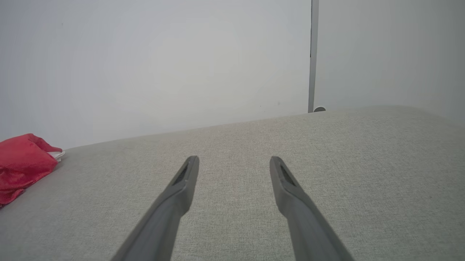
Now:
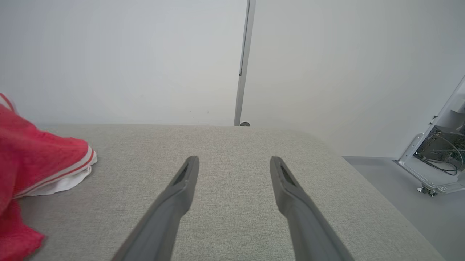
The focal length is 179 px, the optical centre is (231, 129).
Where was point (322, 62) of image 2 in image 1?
[412, 19]
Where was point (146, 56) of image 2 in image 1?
[214, 60]
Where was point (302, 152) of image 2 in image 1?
[414, 130]
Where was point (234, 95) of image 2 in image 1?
[306, 79]
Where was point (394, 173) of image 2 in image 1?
out of view
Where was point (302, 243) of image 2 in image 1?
on the gripper
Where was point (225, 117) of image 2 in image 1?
[297, 106]
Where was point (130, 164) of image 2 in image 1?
[229, 160]
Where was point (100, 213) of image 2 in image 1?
[219, 206]
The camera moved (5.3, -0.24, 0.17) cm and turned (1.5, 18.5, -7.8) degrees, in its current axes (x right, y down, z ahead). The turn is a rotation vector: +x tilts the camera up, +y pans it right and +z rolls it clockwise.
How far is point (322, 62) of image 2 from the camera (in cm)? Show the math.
Same point in image 1: (412, 19)
Lens distortion: too large to triangulate
Depth ≈ 62.6 cm
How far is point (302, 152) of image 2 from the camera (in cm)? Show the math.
Same point in image 1: (414, 130)
Lens distortion: too large to triangulate
Depth ≈ 37.6 cm
